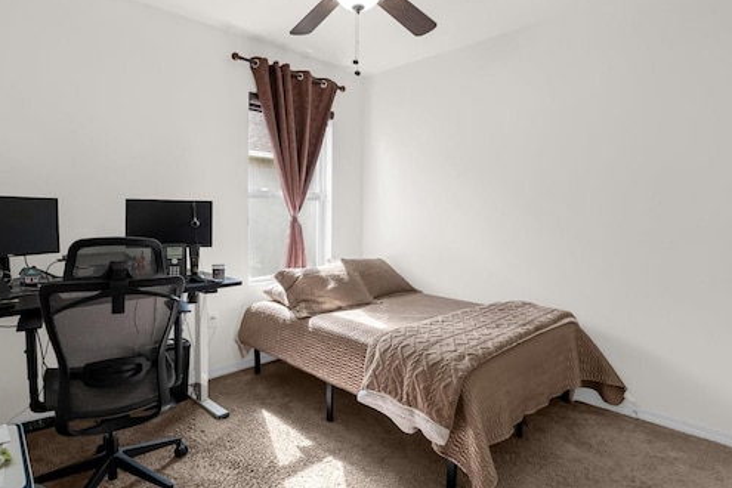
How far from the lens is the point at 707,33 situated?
8.53 feet

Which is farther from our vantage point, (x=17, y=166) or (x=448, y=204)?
(x=448, y=204)

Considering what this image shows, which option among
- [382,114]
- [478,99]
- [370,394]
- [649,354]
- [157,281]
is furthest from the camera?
[382,114]

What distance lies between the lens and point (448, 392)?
2.04 metres

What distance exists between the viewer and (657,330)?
113 inches

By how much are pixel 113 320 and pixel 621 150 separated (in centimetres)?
308

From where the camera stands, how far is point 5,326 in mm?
2246

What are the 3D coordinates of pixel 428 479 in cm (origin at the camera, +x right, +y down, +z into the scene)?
(30, 115, 221)

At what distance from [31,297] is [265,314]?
154 centimetres

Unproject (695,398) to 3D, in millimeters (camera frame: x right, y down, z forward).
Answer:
(1943, 908, 2758)

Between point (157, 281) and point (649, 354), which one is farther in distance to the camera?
point (649, 354)

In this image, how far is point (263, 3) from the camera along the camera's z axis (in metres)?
2.83

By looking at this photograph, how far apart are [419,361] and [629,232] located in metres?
1.73

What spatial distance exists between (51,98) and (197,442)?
219 cm

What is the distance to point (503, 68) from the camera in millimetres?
3423

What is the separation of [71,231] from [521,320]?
283 centimetres

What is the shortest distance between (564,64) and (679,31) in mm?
653

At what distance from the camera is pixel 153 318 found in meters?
1.86

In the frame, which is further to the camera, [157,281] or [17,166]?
[17,166]

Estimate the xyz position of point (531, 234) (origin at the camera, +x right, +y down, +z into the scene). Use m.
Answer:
(1.23, -0.08, 3.36)

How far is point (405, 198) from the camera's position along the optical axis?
414 cm

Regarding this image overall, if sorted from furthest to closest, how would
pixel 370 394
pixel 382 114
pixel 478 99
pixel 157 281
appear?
pixel 382 114
pixel 478 99
pixel 370 394
pixel 157 281

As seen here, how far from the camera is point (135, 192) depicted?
9.47ft
